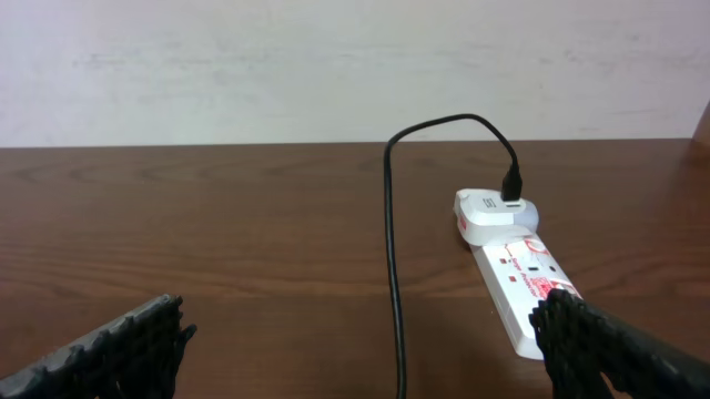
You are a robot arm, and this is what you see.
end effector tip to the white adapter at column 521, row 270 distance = 262 millimetres
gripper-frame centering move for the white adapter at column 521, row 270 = right 146 millimetres / down 115 millimetres
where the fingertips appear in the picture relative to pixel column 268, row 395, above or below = above
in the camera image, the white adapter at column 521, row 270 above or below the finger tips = above
